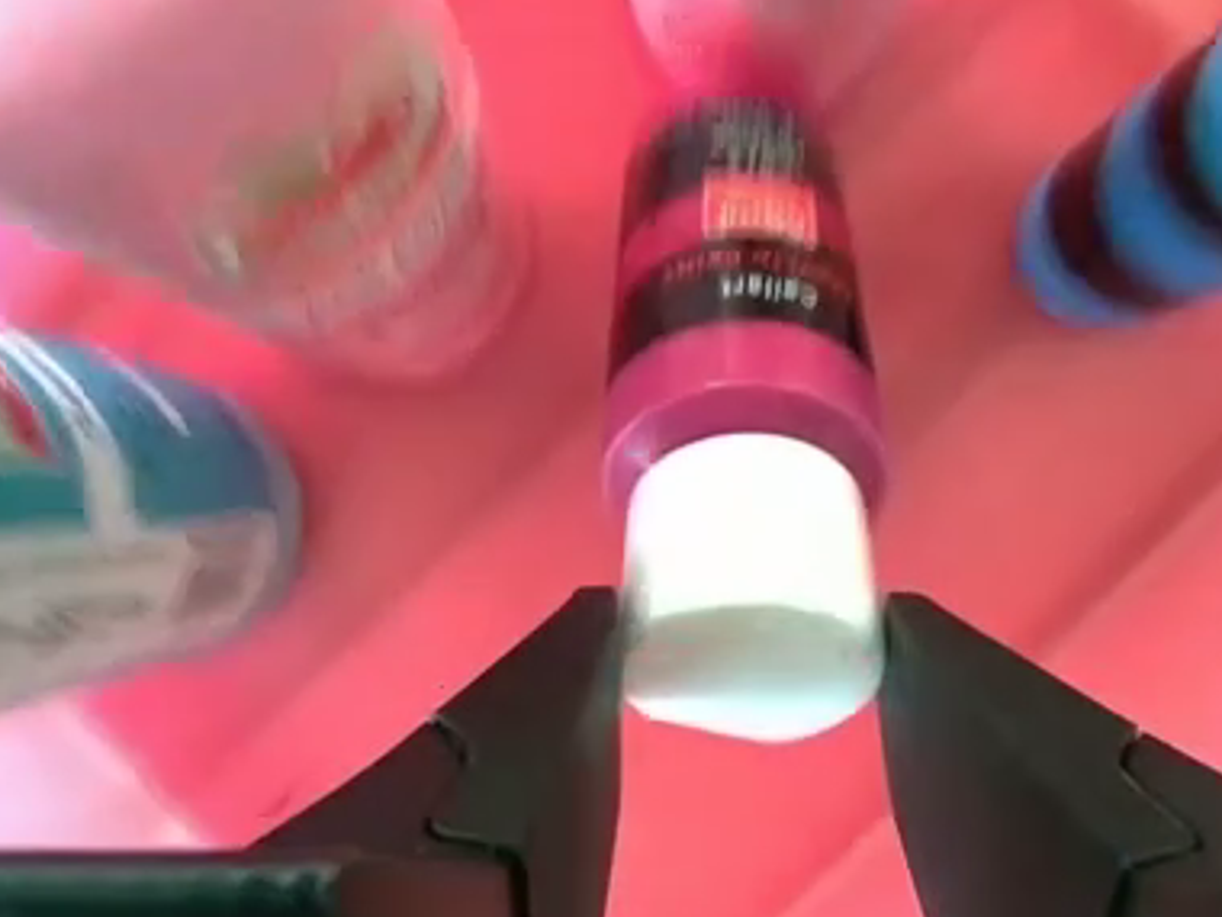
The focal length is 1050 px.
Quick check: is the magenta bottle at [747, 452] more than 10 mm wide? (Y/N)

Y

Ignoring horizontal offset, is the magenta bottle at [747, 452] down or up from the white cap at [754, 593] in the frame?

up

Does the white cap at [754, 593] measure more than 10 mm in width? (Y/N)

Y

